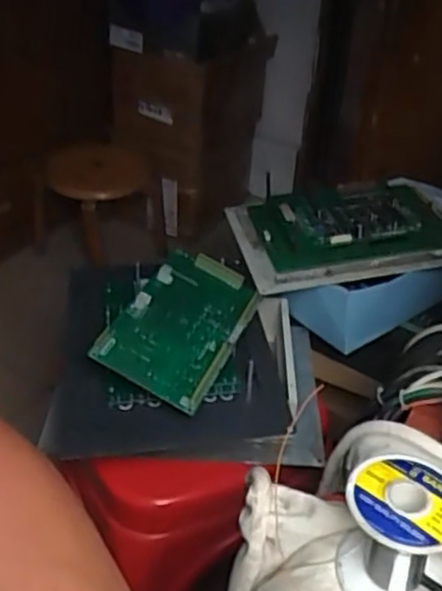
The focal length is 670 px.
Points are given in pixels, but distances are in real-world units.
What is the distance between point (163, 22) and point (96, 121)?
0.374 m

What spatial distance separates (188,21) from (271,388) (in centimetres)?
94.7

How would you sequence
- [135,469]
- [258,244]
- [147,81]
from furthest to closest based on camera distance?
1. [147,81]
2. [258,244]
3. [135,469]

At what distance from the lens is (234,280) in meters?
0.787

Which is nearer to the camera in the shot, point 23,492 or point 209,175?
point 23,492

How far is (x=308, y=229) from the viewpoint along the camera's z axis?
0.857 metres

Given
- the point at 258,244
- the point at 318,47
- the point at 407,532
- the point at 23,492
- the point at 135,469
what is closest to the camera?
the point at 23,492

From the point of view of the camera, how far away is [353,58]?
1672mm

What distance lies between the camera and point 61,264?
176.0 centimetres

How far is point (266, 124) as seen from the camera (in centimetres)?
188.1

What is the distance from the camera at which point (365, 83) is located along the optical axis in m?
1.671

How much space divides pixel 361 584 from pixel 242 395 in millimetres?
323

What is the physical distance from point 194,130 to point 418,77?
553mm

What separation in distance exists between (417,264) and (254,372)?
0.262m

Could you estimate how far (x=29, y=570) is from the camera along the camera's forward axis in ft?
0.916

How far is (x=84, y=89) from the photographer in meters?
1.670

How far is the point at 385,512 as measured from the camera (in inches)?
14.61

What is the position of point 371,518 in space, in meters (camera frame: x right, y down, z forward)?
(0.081, 0.118, 0.369)

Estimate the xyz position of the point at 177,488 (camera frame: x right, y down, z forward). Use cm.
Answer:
(-4.4, 19.4, 70.3)

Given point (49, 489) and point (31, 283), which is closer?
point (49, 489)

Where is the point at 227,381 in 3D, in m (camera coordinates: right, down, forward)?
(0.007, 0.089, 0.711)

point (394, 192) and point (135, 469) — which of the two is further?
point (394, 192)

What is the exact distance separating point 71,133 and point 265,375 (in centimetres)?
120.2
